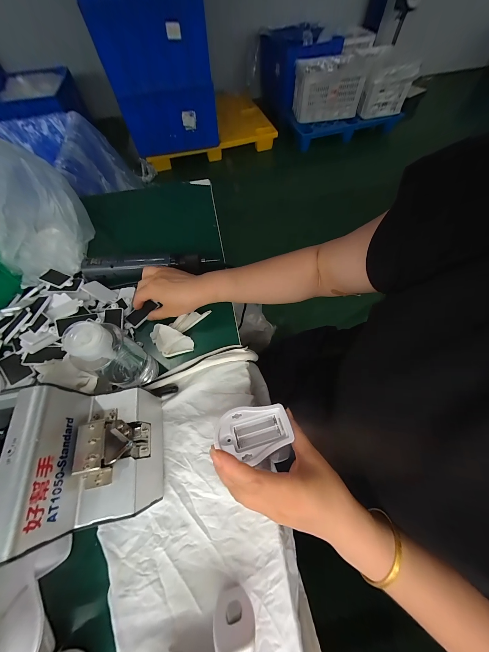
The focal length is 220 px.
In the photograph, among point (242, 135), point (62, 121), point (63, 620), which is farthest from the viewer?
point (242, 135)

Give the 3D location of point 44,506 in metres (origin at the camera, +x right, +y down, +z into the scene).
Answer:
(-0.166, 0.150, 0.182)

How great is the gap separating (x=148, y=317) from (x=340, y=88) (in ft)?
8.46

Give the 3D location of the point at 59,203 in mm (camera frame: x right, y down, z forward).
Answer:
(-339, -224, 399)

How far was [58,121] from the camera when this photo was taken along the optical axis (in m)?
0.81

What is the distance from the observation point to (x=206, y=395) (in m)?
0.34

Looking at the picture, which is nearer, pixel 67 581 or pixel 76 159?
pixel 67 581

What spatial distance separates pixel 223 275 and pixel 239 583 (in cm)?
38.6

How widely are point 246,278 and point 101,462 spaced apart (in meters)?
0.29

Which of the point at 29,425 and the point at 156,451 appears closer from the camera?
the point at 29,425

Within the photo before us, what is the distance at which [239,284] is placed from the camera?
1.163ft

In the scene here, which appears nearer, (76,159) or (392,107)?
(76,159)

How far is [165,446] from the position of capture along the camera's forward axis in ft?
0.99

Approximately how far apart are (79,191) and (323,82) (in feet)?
7.29

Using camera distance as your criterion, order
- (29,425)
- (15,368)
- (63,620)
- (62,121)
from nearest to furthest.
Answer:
(29,425) → (63,620) → (15,368) → (62,121)

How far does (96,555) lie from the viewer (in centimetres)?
25.7

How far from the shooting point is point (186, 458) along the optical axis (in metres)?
0.29

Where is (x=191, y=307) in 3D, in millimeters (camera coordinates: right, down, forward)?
(-86, -29, 352)

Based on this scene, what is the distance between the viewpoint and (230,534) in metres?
0.26

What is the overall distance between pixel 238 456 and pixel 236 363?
0.14m

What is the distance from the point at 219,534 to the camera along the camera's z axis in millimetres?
258

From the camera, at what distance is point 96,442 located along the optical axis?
0.22m

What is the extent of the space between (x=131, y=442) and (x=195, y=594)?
17.8 centimetres
